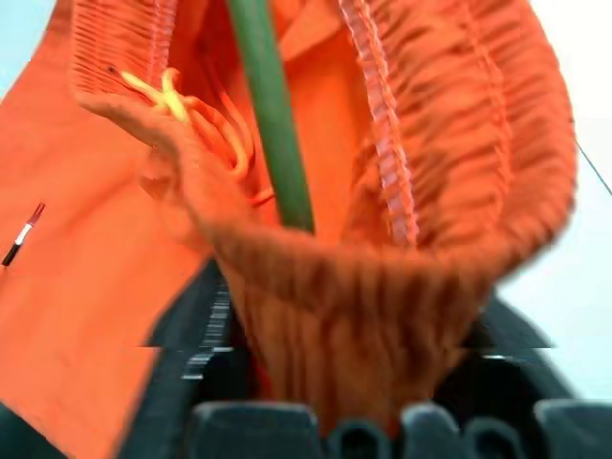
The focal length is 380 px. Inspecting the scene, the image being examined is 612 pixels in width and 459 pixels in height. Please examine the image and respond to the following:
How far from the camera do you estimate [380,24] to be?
82mm

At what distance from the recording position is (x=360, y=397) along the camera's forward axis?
0.200 ft

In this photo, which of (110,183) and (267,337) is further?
(110,183)

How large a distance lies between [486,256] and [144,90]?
106mm

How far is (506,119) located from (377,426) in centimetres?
5.6

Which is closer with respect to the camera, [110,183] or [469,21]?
[469,21]

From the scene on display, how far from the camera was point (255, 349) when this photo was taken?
0.215ft

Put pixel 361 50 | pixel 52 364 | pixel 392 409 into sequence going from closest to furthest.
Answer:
1. pixel 392 409
2. pixel 361 50
3. pixel 52 364

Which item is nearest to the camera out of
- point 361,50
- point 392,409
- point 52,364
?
point 392,409

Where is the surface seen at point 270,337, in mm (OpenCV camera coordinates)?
(-5, 18, 62)

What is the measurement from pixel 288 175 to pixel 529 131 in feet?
0.137

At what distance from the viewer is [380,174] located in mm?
78

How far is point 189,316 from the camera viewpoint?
66 millimetres

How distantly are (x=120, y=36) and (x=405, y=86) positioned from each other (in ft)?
0.317

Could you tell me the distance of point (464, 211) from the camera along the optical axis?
6.4 cm

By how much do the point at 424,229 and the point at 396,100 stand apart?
29mm

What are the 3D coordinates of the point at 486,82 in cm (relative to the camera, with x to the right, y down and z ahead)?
(3.4, -2.7, 6.9)

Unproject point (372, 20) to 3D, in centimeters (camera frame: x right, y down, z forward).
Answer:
(1.6, -4.6, 8.4)

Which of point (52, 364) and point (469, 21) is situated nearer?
point (469, 21)

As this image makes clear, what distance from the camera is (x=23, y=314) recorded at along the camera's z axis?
200mm

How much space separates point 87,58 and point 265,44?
0.259 ft

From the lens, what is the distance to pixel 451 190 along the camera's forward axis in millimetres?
66

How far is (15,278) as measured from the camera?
203 millimetres
